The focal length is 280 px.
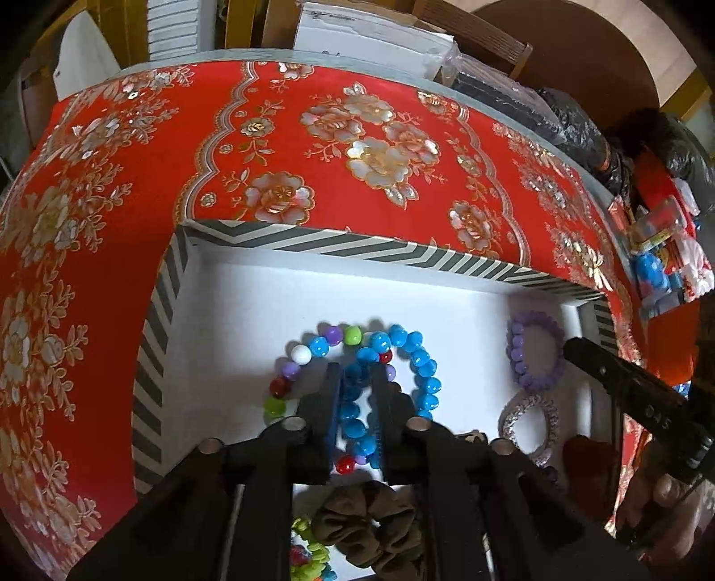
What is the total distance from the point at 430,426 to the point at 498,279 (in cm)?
11.4

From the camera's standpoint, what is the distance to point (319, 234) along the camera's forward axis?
11.4cm

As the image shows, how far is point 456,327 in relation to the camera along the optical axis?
15.5cm

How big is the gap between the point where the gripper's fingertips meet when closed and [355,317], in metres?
0.028

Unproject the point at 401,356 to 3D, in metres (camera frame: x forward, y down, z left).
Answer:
(0.139, 0.029, -0.022)

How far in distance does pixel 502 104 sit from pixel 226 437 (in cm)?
59.6

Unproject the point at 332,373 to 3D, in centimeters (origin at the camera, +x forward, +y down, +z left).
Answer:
(10.9, 3.0, 1.0)

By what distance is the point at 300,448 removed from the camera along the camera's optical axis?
0.233ft

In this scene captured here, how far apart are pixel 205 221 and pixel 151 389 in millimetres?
71

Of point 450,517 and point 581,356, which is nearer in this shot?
point 450,517

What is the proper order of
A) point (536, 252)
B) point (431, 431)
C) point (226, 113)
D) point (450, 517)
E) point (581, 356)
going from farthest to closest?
point (536, 252), point (226, 113), point (581, 356), point (431, 431), point (450, 517)

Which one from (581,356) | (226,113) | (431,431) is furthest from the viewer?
(226,113)

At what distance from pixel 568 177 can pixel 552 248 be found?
0.250 meters

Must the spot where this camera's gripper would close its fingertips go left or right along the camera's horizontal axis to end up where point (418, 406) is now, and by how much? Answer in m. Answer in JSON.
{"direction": "right", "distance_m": 0.031}

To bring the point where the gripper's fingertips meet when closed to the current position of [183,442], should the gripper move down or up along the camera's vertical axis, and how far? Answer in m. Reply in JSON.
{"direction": "down", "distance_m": 0.029}

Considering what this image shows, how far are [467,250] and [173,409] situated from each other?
0.202 meters

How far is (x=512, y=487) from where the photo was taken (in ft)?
0.159

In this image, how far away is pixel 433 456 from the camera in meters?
0.064

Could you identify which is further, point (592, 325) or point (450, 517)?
point (592, 325)

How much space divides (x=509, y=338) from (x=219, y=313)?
176mm

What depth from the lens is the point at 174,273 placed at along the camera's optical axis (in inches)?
3.79

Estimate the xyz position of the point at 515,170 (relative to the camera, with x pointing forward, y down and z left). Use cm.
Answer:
(26.7, -15.8, -19.1)

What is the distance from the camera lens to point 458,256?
0.435 feet

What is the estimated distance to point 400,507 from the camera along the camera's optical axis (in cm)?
9.6

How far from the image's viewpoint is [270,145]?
0.172m

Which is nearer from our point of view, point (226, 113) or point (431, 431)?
point (431, 431)

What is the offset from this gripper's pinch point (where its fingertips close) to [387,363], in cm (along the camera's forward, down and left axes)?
(0.2, -0.4, -1.5)
